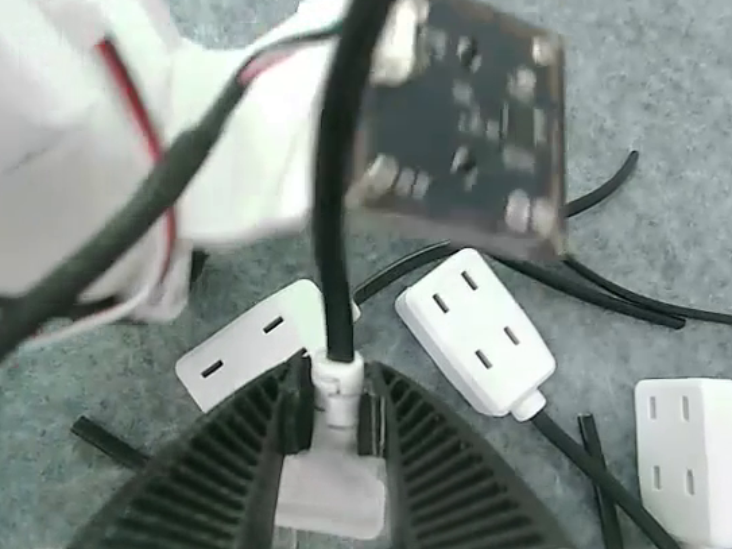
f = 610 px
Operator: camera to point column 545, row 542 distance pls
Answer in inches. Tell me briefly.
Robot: Measured from the camera, point column 545, row 542 is 3.2 inches away.
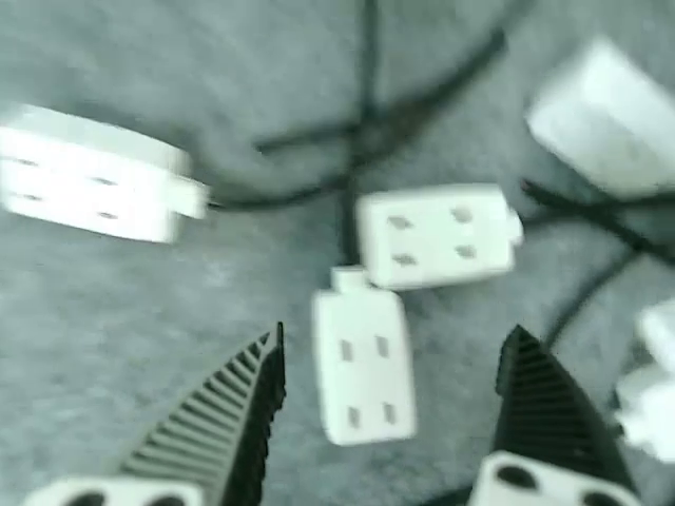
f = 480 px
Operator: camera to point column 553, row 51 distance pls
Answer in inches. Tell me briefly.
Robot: Measured from the camera, point column 553, row 51 is 7.1 inches away.
